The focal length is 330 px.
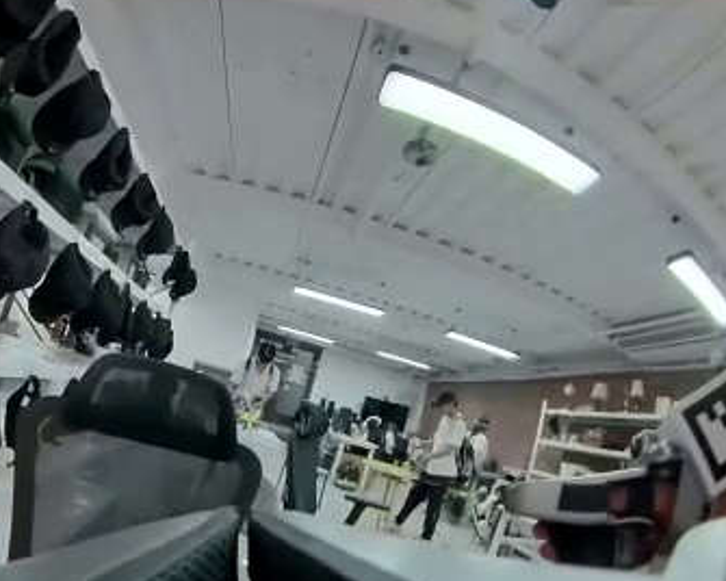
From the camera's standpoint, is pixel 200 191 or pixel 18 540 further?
pixel 200 191

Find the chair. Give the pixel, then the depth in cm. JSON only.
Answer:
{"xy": [124, 443], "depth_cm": 48.5}

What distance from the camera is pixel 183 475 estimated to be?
53.1 centimetres

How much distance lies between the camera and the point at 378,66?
70.74 inches

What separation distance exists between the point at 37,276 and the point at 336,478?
4995 mm

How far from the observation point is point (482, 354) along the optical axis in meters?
5.440

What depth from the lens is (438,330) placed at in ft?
16.487

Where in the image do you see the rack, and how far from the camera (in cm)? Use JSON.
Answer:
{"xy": [5, 354], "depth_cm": 50.0}

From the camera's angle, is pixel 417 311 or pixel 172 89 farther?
pixel 417 311

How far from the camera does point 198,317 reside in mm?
4548

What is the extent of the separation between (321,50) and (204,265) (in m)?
3.447

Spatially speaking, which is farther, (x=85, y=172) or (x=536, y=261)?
(x=536, y=261)

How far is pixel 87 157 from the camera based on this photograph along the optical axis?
30.44 inches

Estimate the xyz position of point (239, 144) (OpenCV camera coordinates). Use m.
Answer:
(-0.928, -1.237, 2.503)

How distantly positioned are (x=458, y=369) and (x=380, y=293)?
2.083 metres

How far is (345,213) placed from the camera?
3.269 m

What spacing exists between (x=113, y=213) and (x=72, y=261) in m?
0.357

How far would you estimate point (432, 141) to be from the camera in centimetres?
182.1

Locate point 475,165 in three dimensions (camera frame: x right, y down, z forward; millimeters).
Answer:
(828, -887, 2444)
